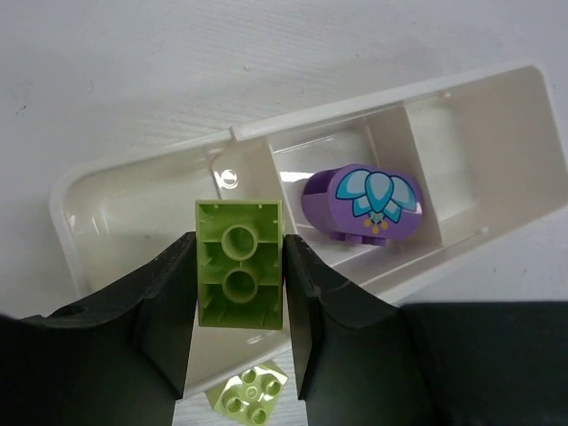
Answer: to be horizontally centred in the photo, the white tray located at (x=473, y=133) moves left.
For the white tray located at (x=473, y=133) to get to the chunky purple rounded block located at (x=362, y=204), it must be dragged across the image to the left.
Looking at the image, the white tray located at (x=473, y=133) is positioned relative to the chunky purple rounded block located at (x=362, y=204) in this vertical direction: up.
